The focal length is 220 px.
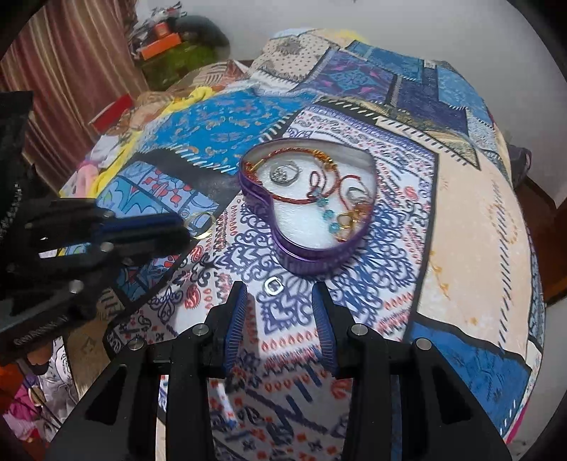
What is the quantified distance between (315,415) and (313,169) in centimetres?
15.8

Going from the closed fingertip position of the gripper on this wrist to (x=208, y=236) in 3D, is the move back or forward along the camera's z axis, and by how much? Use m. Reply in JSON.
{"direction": "forward", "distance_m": 0.043}

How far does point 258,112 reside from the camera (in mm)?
272

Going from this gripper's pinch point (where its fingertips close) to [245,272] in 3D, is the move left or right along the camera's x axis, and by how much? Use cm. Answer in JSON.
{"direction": "left", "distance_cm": 2.1}

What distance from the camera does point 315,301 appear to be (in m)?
0.110

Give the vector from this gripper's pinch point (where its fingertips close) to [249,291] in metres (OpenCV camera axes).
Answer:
(-0.018, -0.001, 0.005)

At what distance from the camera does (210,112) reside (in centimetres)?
26.7

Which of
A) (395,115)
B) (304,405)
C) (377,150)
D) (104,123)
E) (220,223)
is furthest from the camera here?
(104,123)

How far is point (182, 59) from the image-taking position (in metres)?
1.047

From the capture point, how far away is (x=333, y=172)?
149 mm

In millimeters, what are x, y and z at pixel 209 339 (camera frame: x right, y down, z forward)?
(-25, 40, 74)

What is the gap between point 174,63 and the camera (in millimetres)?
1023

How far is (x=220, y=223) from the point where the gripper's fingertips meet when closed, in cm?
8.1

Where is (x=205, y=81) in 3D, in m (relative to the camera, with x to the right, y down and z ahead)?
(-0.349, -0.753, 0.844)

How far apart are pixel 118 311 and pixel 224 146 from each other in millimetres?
196

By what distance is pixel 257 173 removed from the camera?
0.155 m

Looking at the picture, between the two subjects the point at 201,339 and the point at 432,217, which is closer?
the point at 201,339

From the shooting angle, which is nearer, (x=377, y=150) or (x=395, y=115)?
(x=377, y=150)

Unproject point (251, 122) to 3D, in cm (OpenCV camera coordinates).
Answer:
(-3.2, -14.6, 25.8)

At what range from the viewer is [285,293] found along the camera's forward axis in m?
0.131

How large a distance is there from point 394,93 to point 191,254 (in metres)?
0.519

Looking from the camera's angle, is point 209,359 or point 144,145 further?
point 144,145

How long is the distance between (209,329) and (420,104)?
0.581 metres

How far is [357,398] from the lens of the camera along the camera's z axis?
0.159ft

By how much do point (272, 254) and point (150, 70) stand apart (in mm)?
1844

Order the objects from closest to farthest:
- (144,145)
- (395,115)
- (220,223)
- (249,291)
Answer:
(249,291) → (220,223) → (395,115) → (144,145)

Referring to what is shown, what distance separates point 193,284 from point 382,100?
0.456 metres
